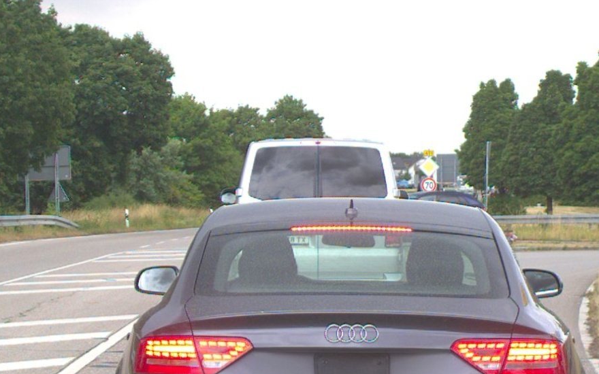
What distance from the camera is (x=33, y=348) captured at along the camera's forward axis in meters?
20.7

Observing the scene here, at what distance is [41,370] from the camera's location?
18227mm

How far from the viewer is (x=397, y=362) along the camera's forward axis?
26.2ft

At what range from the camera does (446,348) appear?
26.4ft

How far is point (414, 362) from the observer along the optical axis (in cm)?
797
